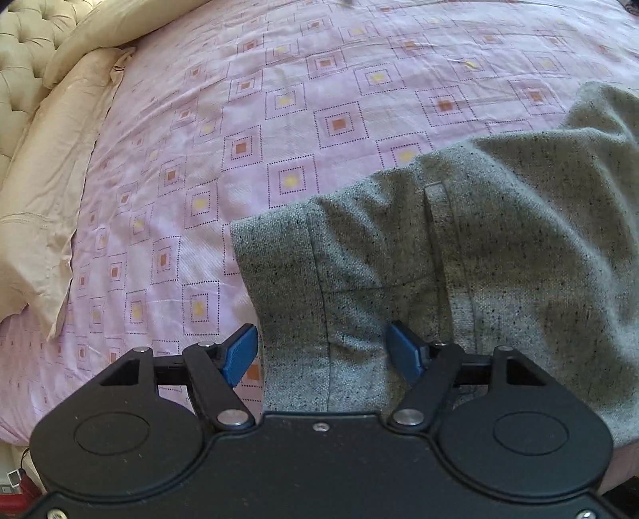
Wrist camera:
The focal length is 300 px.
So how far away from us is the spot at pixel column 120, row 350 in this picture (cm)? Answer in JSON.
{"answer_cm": 21.0}
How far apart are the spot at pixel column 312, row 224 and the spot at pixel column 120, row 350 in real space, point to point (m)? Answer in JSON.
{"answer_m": 0.213}
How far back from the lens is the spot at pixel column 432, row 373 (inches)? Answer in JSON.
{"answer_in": 3.0}
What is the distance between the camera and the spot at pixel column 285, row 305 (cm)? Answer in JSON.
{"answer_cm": 13.9}
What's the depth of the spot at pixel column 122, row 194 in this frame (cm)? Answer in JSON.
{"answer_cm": 26.7}
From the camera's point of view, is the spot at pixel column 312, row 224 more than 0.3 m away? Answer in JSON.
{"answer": false}
